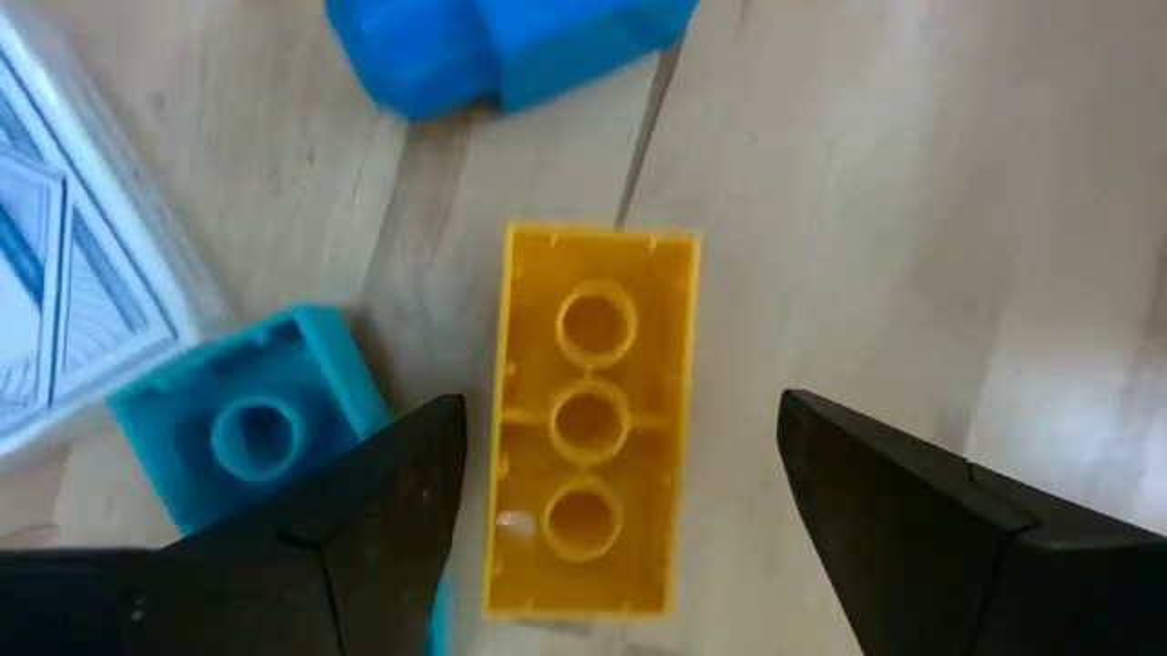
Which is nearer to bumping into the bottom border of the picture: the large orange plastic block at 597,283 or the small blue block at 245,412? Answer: the small blue block
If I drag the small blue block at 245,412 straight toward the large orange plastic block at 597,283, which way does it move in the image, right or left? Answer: right
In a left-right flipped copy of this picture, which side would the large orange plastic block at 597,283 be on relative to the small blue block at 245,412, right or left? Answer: left
